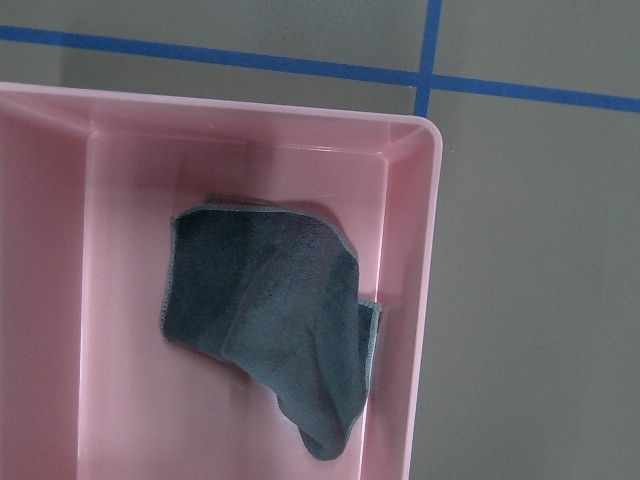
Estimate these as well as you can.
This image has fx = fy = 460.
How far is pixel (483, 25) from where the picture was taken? Approximately 340 mm.
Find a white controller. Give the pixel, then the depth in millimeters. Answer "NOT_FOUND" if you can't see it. NOT_FOUND
